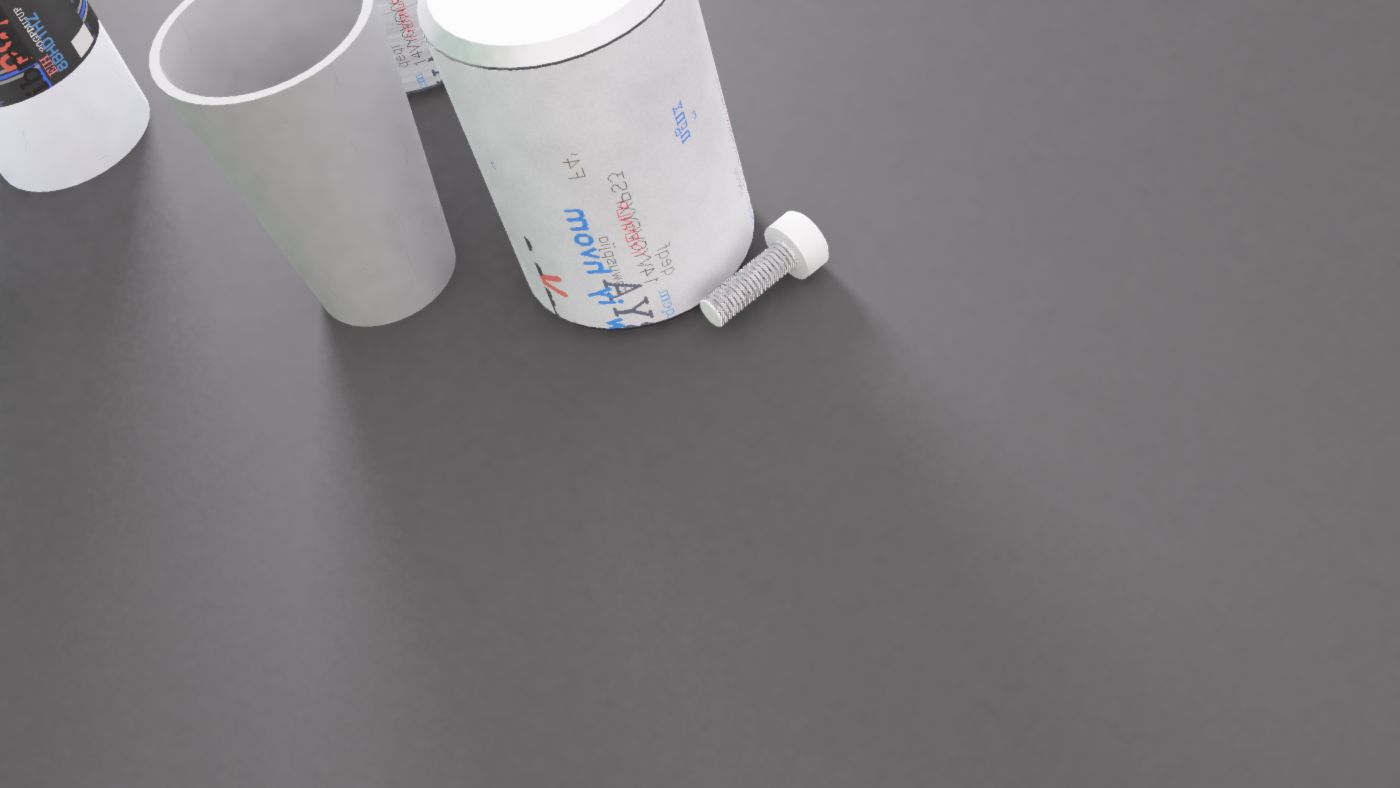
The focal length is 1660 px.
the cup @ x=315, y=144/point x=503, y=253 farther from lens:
point x=503, y=253
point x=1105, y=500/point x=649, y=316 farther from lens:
point x=649, y=316
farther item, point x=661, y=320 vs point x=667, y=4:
point x=661, y=320
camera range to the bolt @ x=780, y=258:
49.1 cm
